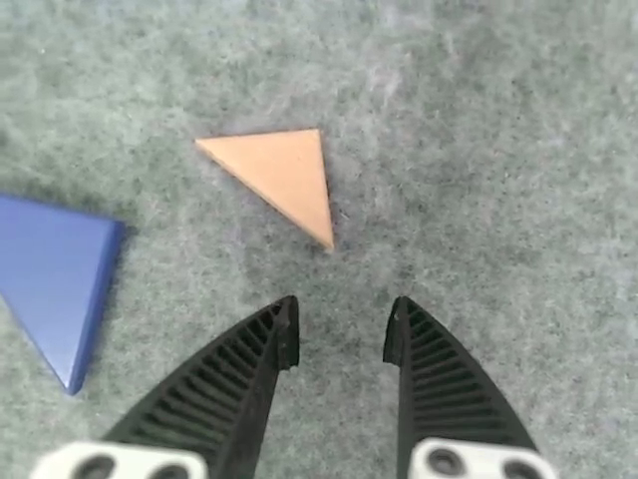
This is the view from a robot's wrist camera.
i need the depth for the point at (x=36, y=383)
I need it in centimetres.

Approximately 12.4 cm

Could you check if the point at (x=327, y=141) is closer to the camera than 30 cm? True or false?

True

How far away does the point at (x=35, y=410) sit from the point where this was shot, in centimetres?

Approximately 12.4 cm

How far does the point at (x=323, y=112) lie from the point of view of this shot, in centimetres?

Approximately 13.5 cm

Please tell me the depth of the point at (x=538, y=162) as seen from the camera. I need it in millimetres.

Approximately 144 mm

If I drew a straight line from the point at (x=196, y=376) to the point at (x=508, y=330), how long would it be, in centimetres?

Approximately 9.7 cm

